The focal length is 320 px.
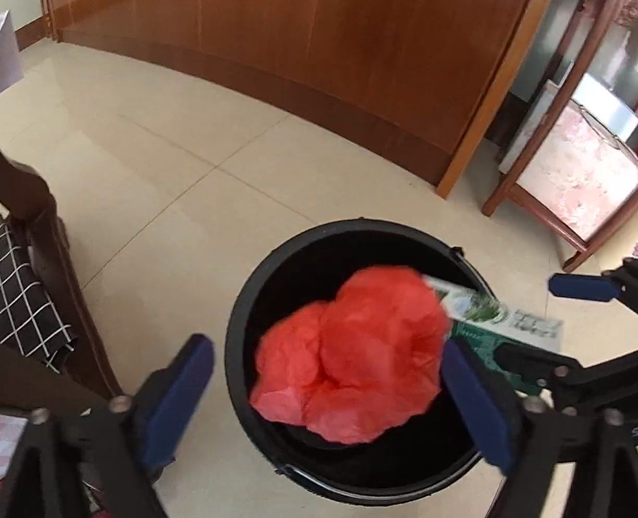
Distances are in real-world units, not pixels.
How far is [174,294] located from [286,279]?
285mm

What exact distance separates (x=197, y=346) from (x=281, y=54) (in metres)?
0.761

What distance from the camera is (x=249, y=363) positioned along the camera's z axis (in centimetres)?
22.8

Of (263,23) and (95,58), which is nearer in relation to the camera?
(263,23)

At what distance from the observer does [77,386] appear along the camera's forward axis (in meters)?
0.208

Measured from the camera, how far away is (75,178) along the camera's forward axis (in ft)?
1.889

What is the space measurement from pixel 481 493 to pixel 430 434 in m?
0.257

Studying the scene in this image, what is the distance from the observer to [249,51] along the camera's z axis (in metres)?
0.686

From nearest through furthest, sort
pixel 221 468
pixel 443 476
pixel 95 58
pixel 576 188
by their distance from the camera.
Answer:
pixel 443 476 → pixel 221 468 → pixel 576 188 → pixel 95 58

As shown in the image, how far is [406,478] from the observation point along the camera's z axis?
20.1 cm

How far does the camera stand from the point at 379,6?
17.98 inches

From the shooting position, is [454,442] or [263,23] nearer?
[454,442]

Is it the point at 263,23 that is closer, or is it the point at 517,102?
the point at 263,23

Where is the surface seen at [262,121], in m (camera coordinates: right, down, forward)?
(-0.146, -0.353, 0.759)

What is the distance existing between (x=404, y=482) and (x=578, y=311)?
0.703 metres

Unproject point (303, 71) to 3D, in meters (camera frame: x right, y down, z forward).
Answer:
(-0.039, -0.444, 0.662)

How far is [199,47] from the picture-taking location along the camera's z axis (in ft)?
2.463

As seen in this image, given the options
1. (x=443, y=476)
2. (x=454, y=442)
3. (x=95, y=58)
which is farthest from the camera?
(x=95, y=58)

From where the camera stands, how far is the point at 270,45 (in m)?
0.644

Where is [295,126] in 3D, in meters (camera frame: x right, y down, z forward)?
(-0.062, -0.338, 0.762)

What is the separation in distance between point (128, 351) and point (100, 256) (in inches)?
7.75

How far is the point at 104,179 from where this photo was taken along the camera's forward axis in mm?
587

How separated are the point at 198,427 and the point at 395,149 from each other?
681 mm
